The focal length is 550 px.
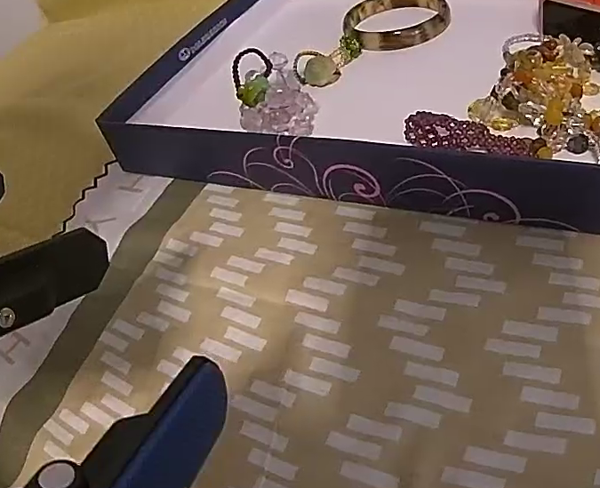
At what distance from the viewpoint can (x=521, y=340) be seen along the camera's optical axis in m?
0.147

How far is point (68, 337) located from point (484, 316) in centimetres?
16.0

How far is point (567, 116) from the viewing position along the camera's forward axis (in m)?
0.186

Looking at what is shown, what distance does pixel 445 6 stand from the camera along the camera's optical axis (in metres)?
0.276

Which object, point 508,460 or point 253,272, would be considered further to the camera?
point 253,272

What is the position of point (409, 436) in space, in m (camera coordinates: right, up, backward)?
(0.027, -0.053, -0.140)

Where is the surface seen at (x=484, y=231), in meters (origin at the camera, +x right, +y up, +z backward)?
(0.063, 0.004, -0.178)

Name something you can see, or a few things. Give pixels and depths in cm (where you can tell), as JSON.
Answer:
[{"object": "shallow dark blue tray", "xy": [439, 186], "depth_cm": 17.8}, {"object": "brown bangle", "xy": [396, 22]}, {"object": "purple bead bracelet", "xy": [453, 131]}, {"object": "cloth", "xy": [484, 390], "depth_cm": 14.1}]

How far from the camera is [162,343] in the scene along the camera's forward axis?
0.625 feet

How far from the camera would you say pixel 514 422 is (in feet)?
0.431

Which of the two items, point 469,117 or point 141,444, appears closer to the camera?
point 141,444

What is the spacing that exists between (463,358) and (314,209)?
0.088 metres

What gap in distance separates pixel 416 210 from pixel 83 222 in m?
0.164

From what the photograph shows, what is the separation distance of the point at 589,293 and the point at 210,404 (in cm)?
11.4

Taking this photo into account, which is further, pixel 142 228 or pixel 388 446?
pixel 142 228

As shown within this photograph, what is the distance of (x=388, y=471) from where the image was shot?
0.443 ft

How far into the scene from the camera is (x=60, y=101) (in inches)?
14.87

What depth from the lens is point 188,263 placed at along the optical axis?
0.214 meters
